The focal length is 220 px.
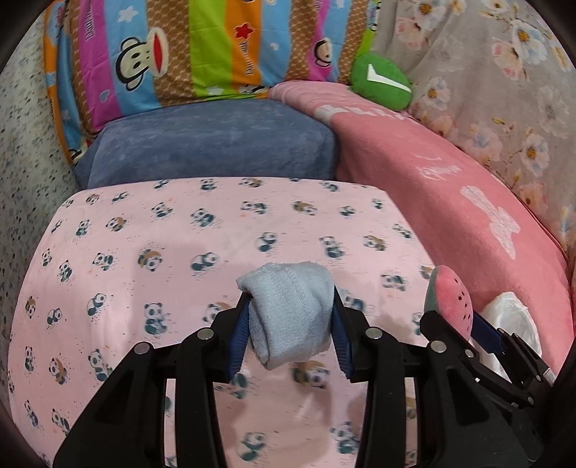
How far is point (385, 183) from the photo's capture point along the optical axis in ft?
1.746

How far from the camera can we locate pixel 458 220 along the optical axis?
0.372 m

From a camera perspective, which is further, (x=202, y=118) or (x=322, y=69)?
(x=322, y=69)

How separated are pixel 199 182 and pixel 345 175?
18.96 inches

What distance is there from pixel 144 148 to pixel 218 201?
27.7cm

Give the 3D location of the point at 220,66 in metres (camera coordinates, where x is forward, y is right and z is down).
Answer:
(0.598, -0.245, -0.599)

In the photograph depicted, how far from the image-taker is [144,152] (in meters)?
0.392

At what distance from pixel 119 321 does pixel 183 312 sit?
7.8cm

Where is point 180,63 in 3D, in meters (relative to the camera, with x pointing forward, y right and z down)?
(0.511, -0.365, -0.574)

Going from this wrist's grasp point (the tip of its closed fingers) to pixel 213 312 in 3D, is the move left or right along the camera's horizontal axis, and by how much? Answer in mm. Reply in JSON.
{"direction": "left", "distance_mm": 75}

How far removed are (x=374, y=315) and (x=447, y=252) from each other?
320 mm

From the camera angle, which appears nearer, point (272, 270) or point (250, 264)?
point (272, 270)

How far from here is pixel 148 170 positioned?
0.391 m

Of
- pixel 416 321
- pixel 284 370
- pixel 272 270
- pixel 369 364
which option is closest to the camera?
pixel 369 364

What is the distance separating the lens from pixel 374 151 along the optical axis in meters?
0.532

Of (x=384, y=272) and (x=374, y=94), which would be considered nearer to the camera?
(x=384, y=272)

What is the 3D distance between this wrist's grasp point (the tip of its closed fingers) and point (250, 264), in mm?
130

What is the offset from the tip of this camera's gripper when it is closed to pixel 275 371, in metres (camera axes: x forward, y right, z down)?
(0.045, -0.012, 0.092)

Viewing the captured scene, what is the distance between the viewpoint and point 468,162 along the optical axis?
2.162ft

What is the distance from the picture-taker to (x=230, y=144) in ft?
1.623

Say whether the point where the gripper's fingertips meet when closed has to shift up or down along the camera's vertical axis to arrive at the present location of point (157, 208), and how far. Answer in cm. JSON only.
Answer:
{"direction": "up", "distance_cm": 7.3}

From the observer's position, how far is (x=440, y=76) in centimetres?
67.7

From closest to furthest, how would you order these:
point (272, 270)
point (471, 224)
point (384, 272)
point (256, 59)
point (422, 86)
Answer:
point (272, 270) → point (384, 272) → point (471, 224) → point (256, 59) → point (422, 86)

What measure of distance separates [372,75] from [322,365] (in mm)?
1223

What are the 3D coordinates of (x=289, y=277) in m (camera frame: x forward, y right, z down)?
(0.107, 0.001, 0.021)

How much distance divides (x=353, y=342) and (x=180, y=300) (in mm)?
193

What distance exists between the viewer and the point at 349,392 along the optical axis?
6.59 inches
